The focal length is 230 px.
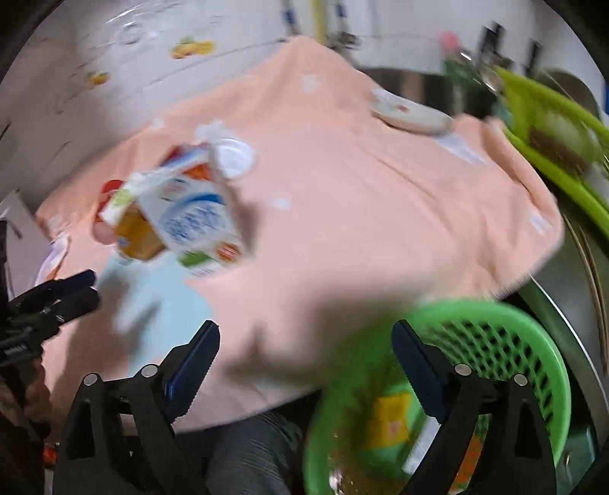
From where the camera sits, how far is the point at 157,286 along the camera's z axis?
0.731ft

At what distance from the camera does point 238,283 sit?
0.206 m

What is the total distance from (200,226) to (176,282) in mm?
84

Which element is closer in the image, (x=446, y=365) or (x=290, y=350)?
(x=446, y=365)

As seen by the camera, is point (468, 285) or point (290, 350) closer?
point (290, 350)

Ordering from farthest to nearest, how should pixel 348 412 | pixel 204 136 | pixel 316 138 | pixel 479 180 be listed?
pixel 204 136 → pixel 316 138 → pixel 479 180 → pixel 348 412

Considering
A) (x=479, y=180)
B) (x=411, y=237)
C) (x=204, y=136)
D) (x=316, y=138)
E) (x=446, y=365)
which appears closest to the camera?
(x=446, y=365)

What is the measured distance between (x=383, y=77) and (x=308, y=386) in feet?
2.502

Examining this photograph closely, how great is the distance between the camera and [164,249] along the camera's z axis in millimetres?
260

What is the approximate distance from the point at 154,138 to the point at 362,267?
1.714 ft

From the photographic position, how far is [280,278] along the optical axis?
0.201 metres

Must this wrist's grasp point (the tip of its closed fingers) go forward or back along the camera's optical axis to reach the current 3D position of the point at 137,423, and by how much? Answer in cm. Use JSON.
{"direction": "back", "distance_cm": 8.9}

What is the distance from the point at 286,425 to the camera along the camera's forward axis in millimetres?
267

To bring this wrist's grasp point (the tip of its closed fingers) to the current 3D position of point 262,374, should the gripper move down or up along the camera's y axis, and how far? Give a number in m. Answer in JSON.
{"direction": "down", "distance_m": 0.049}

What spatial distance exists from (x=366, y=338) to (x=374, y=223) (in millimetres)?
110

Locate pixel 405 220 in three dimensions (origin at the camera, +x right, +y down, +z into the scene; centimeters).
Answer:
(10.1, -3.8, 21.6)

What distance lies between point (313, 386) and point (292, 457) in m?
0.209

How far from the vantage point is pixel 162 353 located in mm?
168

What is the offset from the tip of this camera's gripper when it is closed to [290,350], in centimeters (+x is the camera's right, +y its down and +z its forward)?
(-1.0, 3.1, 3.6)

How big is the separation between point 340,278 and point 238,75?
535 millimetres

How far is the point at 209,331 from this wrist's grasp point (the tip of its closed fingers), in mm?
54

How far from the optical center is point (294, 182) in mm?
298

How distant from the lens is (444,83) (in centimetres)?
39.0

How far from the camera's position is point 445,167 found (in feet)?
0.883

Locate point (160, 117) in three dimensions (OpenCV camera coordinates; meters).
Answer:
(-0.327, -0.325, 0.390)

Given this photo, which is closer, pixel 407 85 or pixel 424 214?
pixel 424 214

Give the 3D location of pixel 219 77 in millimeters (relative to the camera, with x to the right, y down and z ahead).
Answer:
(-198, -425, 399)
